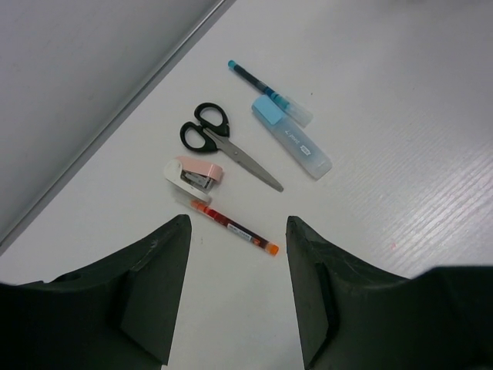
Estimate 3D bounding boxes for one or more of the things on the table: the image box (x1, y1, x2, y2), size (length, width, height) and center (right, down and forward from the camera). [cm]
1. pink and white stapler: [164, 156, 223, 204]; [6.4, 4.1, 2.6]; [-5.8, -0.8, 34.2] cm

